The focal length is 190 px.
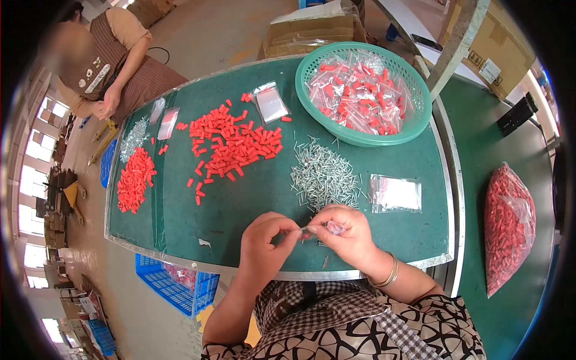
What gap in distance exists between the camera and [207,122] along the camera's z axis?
1.408ft

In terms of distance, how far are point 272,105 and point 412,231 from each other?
0.41 m

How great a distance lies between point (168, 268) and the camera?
112.8cm

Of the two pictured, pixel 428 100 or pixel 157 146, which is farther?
pixel 157 146

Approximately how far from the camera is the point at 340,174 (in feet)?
1.12

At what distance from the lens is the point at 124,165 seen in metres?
0.49

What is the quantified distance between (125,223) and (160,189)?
0.23 meters

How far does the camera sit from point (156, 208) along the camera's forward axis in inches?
16.72

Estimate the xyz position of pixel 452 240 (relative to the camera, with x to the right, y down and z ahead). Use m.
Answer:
(0.373, 0.118, 0.279)

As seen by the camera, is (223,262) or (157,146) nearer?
(223,262)

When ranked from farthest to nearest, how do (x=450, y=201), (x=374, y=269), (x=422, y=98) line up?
(x=450, y=201) → (x=422, y=98) → (x=374, y=269)

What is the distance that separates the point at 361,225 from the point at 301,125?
25.5 centimetres

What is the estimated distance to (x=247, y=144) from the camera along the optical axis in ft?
1.27

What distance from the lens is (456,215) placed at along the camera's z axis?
0.29 m

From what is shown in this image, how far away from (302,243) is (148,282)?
1.22m

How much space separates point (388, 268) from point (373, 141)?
0.21 meters

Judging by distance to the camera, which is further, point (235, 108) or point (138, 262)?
point (138, 262)

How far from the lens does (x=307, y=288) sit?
0.33 meters

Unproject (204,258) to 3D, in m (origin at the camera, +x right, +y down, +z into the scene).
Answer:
(-0.190, 0.161, 0.372)

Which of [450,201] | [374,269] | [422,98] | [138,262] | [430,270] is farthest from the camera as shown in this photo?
[138,262]

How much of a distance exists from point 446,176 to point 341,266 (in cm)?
32.2

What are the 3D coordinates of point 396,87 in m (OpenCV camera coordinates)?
(0.245, -0.227, 0.316)

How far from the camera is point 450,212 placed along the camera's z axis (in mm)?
291
